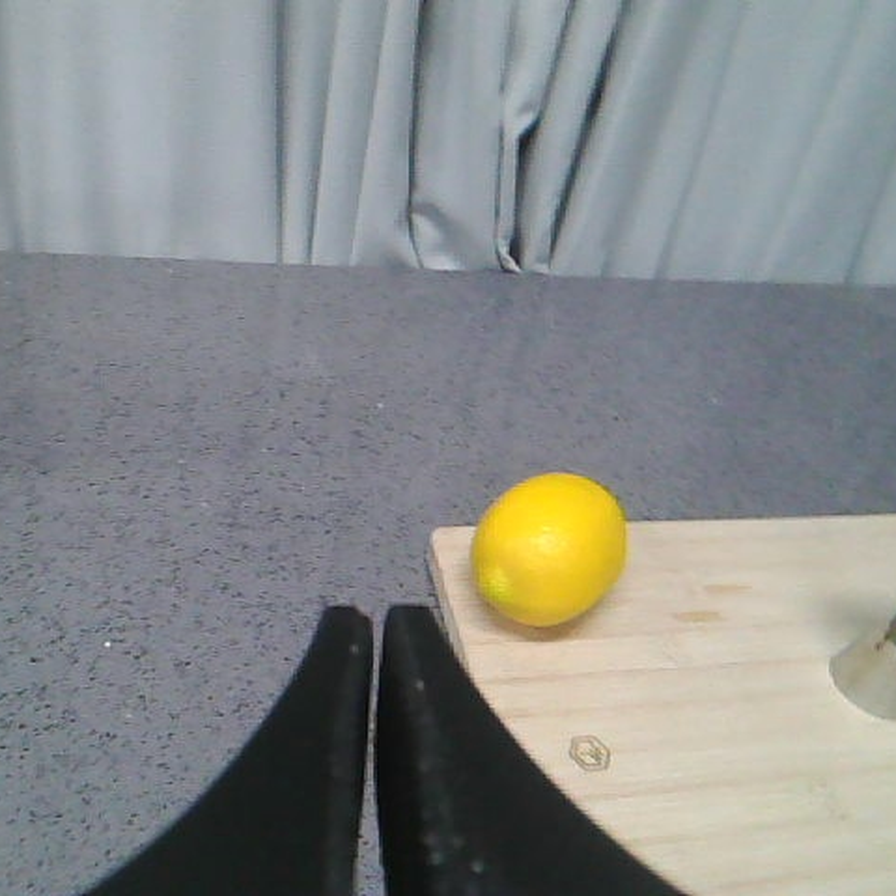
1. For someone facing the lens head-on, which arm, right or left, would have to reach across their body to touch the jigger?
right
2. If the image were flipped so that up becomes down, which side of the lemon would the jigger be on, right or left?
right
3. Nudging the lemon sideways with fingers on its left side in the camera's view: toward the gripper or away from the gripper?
away from the gripper
